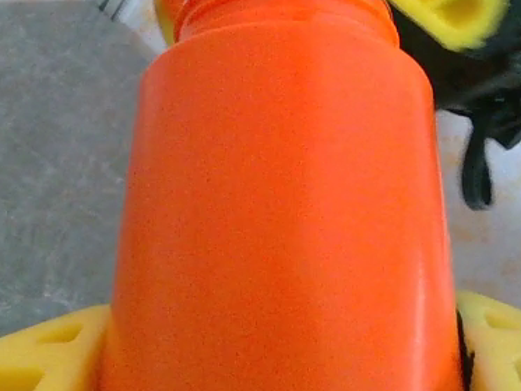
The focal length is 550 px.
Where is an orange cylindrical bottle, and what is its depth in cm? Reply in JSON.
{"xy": [282, 306], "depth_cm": 6.3}
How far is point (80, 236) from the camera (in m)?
0.415
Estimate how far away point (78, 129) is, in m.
0.510
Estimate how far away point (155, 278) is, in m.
0.068
